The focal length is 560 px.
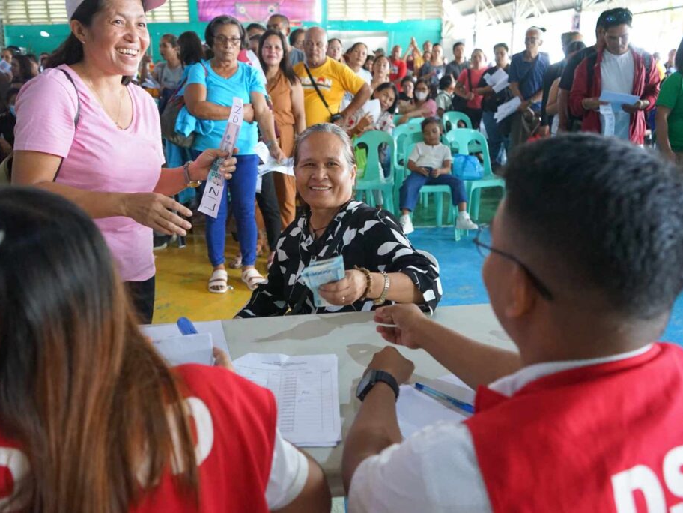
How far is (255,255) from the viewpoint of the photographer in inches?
157

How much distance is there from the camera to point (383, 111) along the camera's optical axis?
21.2 feet

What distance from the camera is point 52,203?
660 millimetres

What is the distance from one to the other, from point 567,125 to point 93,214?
12.4 feet

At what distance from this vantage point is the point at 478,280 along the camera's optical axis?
387 cm

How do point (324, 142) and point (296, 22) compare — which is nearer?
point (324, 142)

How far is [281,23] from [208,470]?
4569 mm

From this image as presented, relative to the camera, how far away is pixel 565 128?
14.4 ft

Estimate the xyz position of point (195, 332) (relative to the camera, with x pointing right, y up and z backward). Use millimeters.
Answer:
(-343, -178, -1313)

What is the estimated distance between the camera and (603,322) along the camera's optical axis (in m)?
0.67

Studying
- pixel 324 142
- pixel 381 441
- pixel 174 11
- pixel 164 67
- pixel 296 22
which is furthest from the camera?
pixel 174 11

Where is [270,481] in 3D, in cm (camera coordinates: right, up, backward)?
(-10, -32, -79)

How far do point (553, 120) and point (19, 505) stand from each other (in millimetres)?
6029

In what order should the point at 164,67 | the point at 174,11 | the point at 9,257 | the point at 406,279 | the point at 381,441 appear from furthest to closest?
the point at 174,11, the point at 164,67, the point at 406,279, the point at 381,441, the point at 9,257

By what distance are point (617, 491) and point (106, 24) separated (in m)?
1.76

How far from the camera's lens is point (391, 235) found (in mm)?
1704

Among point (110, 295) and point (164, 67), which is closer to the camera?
point (110, 295)

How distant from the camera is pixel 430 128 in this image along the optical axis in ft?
17.8

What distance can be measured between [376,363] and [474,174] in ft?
14.7

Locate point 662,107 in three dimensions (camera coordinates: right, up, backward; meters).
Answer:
(2.12, 0.98, -3.71)

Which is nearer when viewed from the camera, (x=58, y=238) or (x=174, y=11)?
(x=58, y=238)

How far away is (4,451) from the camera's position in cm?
62

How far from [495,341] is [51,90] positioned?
140cm
